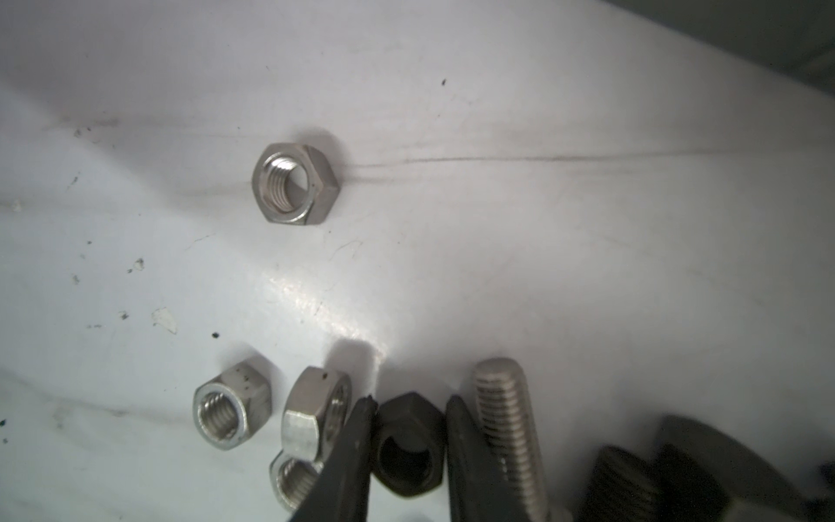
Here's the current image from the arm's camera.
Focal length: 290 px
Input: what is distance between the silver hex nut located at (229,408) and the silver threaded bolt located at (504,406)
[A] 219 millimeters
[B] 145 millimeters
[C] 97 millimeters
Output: C
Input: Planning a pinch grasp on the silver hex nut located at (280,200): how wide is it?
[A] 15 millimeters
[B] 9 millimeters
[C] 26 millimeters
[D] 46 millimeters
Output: C
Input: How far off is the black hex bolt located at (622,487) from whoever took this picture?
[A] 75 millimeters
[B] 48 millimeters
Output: A
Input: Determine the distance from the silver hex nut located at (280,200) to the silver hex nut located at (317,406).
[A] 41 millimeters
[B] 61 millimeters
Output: B
